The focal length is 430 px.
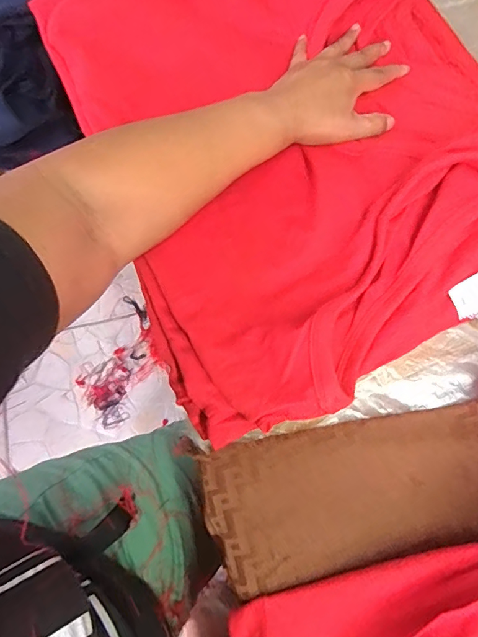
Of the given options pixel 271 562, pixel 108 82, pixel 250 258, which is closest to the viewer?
pixel 271 562

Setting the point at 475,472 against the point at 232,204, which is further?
the point at 232,204

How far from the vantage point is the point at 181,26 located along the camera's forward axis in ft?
1.307

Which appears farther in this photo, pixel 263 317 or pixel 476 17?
pixel 476 17

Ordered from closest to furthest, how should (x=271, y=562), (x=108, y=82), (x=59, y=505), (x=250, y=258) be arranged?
(x=271, y=562) → (x=250, y=258) → (x=108, y=82) → (x=59, y=505)

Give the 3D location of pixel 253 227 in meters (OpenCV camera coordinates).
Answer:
(0.013, -0.077, 0.358)

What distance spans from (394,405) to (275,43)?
0.364m

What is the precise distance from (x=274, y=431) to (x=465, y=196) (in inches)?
9.09

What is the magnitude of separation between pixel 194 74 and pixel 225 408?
12.42 inches

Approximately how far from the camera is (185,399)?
0.310m

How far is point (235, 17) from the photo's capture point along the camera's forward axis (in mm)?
412

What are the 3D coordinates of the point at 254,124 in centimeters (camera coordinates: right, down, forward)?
(1.3, -15.5, 33.5)

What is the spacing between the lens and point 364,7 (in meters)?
0.399

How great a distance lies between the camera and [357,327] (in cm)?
30.9

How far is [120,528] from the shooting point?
15.38 inches

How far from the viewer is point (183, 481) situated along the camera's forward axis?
47.9 cm

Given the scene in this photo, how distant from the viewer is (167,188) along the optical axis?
0.959ft

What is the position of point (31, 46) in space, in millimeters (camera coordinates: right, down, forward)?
(-220, -292, 466)

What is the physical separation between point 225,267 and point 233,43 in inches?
9.38

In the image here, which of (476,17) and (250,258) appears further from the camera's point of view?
(476,17)

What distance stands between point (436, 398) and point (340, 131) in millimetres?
240

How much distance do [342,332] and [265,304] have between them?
0.063 m

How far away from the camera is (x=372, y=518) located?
30.7 cm
